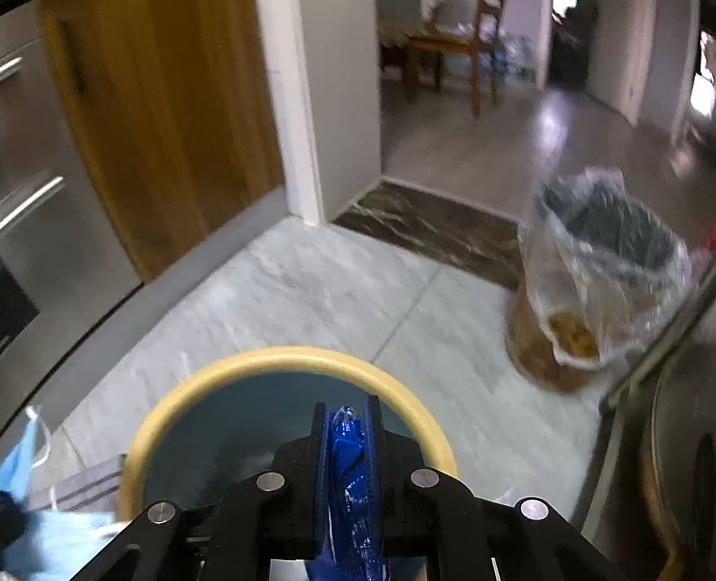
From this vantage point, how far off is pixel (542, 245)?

The camera is 39.4 cm from pixel (542, 245).

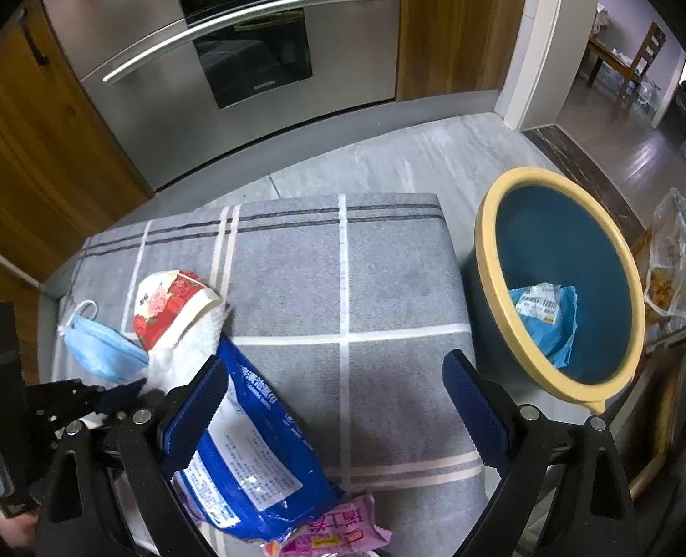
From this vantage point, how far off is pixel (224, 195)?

The camera is 60.4 cm from pixel (224, 195).

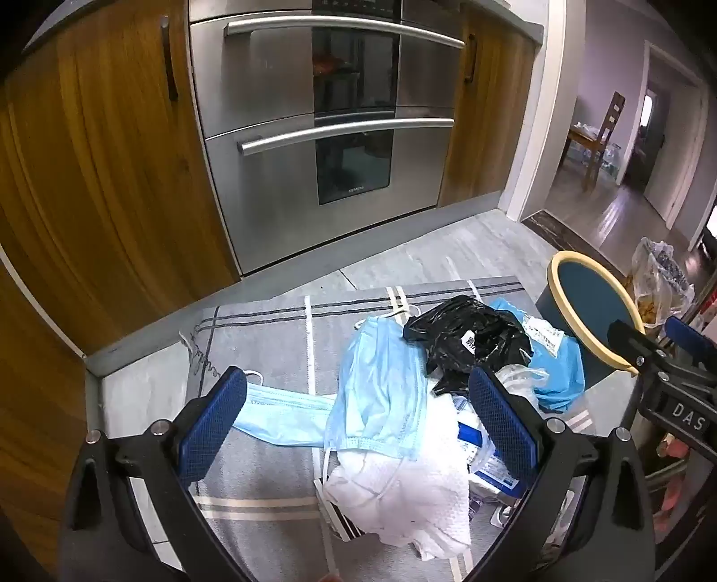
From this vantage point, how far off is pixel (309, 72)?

The camera is 35.0 cm from pixel (309, 72).

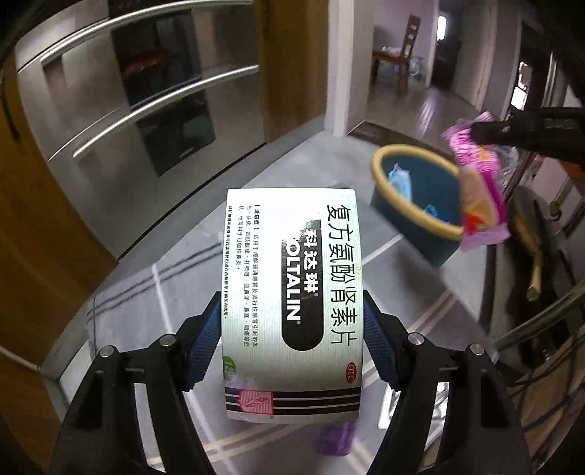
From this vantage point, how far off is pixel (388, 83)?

The camera is 192.3 cm from pixel (388, 83).

